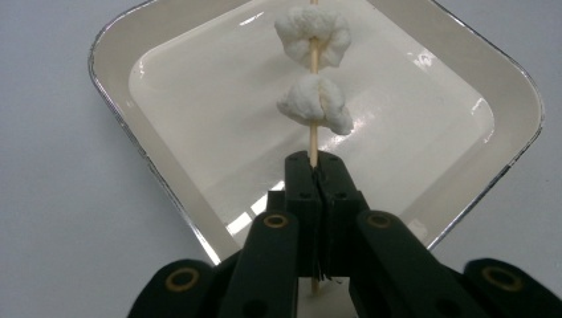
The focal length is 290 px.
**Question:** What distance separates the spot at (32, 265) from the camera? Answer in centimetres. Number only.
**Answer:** 10.0

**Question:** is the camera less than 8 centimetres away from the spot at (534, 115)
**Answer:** Nope.

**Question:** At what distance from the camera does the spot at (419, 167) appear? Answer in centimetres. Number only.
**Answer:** 12.3

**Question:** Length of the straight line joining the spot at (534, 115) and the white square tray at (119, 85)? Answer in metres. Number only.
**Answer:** 0.176

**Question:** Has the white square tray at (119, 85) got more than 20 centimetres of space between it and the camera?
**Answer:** Nope.

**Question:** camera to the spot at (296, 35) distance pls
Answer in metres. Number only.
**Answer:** 0.113

